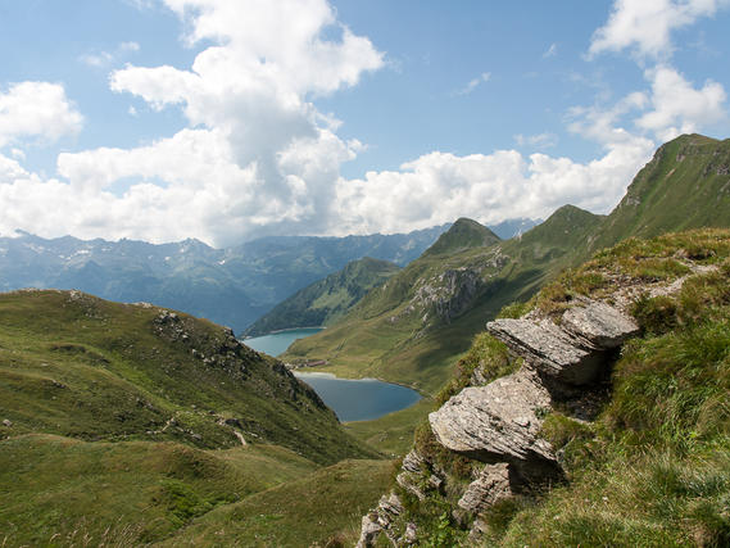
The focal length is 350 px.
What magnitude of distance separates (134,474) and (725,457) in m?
57.1

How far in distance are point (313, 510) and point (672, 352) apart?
35275mm

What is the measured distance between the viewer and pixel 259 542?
29.2 m

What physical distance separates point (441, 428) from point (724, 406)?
825cm

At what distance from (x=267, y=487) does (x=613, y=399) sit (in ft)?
177

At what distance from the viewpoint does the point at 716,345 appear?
9682 mm

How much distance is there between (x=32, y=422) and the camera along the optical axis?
56.0 m

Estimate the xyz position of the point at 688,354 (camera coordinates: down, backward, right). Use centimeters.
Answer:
(219, -997, 867)

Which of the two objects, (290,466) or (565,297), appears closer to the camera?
(565,297)

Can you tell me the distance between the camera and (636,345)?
39.7ft

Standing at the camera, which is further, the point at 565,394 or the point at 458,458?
the point at 458,458

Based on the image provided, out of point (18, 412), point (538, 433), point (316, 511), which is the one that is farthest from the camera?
point (18, 412)

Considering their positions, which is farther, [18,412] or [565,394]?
[18,412]

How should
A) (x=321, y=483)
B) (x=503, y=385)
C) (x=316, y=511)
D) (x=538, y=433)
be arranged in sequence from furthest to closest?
1. (x=321, y=483)
2. (x=316, y=511)
3. (x=503, y=385)
4. (x=538, y=433)

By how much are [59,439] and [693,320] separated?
72.5 metres

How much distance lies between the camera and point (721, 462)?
5.99 m

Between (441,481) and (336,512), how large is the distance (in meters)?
24.0

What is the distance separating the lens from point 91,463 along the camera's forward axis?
1748 inches

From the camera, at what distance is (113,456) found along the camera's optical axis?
47.2 m

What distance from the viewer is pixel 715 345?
9.70 meters

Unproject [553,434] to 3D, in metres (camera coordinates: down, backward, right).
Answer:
(5.12, -11.56, 5.97)

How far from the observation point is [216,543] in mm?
29688

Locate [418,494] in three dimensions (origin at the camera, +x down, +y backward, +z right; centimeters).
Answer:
(1040, -1673, 247)
